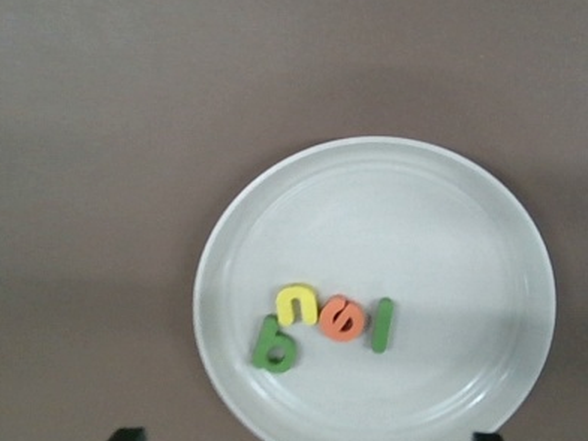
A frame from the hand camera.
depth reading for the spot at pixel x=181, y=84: 325 millimeters
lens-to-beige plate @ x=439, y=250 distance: 322 millimeters
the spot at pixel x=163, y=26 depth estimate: 320 millimeters
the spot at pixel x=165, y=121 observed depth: 330 millimeters
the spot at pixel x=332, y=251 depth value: 330 millimeters
